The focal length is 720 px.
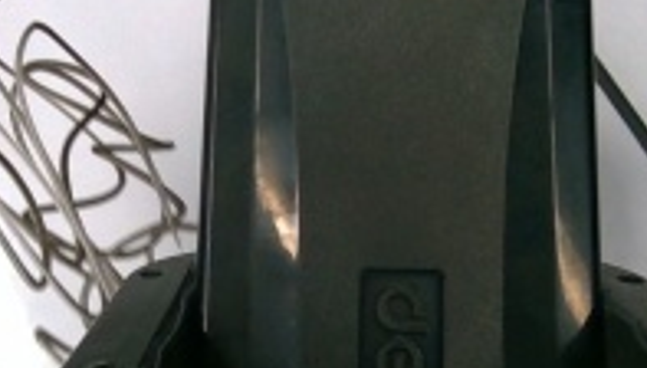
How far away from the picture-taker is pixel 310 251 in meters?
0.077

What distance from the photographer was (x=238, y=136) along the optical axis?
80mm

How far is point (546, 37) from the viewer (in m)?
0.081

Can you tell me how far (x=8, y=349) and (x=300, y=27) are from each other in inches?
3.93

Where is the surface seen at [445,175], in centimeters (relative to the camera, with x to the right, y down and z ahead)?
(1.3, -0.1, 7.8)

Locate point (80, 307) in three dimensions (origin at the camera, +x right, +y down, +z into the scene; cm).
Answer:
(-5.0, 2.5, 14.4)

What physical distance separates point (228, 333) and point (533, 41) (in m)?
0.046

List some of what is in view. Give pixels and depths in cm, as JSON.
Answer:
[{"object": "eraser", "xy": [399, 267], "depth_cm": 7.6}, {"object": "scribble", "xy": [31, 119], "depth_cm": 15.8}]

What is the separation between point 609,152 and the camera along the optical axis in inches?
6.09

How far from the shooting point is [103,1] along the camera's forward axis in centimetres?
16.7

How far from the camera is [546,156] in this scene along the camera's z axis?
0.078 metres

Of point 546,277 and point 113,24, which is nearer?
point 546,277

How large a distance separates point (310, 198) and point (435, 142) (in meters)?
0.015

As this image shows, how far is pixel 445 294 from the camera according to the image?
7.5 cm

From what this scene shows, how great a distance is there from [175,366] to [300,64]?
0.036 meters

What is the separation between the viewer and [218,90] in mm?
81

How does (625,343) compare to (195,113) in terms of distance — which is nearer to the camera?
(625,343)
